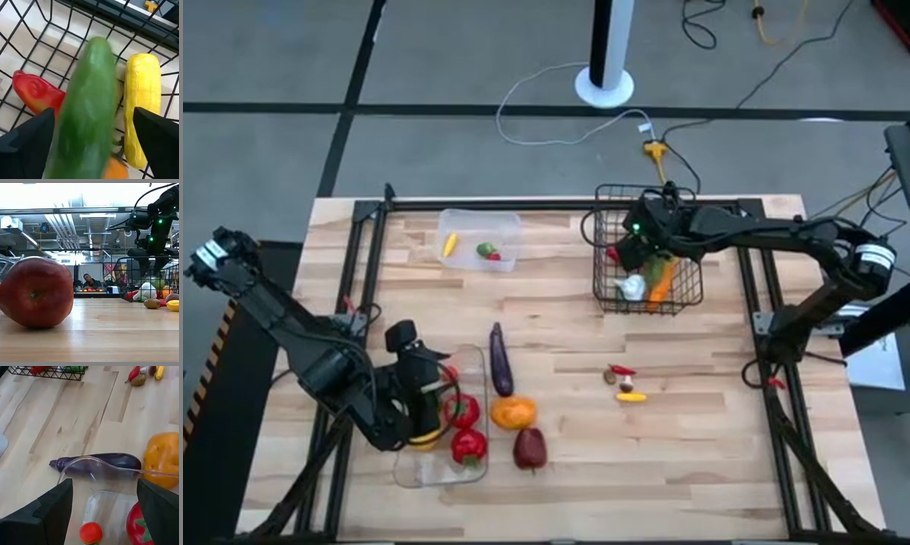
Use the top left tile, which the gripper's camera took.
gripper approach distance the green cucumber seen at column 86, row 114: 0.8 cm.
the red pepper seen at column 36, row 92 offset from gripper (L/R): 5.7 cm left.
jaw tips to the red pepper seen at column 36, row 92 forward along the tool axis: 5.6 cm.
